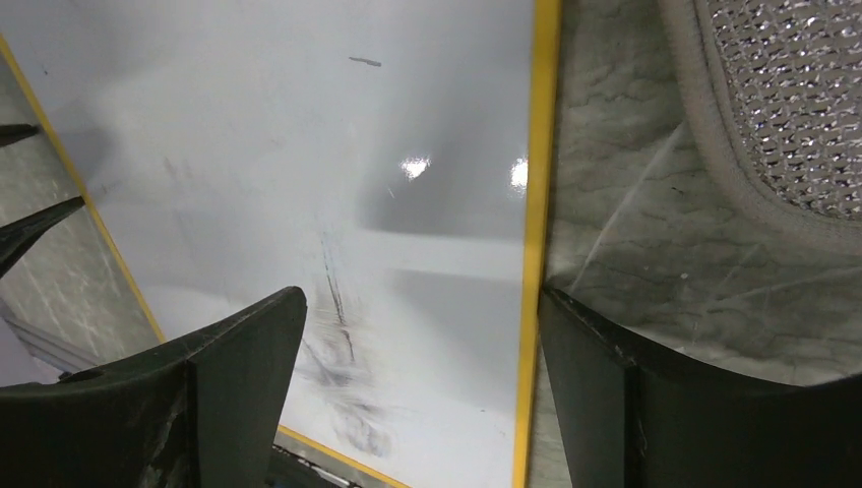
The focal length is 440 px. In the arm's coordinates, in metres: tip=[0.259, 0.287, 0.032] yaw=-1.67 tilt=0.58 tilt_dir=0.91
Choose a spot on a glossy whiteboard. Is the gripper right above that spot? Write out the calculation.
Glossy whiteboard: at (292, 132)
Spot straight below the gripper: (450, 266)
Offset right in the image ~ -0.067 m
Offset up in the image ~ 0.041 m
Image right, in the arm's axes = (cos(yaw), sin(yaw)) = (cos(-1.67), sin(-1.67)) = (-0.099, -0.995)
Image up, in the arm's axes = (-sin(yaw), cos(yaw)) = (0.995, -0.099)
Move = offset right * image right + offset up * image up = -0.067 * (-0.099, -0.995) + 0.041 * (0.995, -0.099) = (0.047, 0.063) m
Goal = tip + move = (0.259, 0.287) + (0.047, 0.063) = (0.306, 0.350) m
Distance to move = sqrt(0.047**2 + 0.063**2) = 0.079 m
Lined up (within 0.02 m)? 0.079 >= 0.02, so no
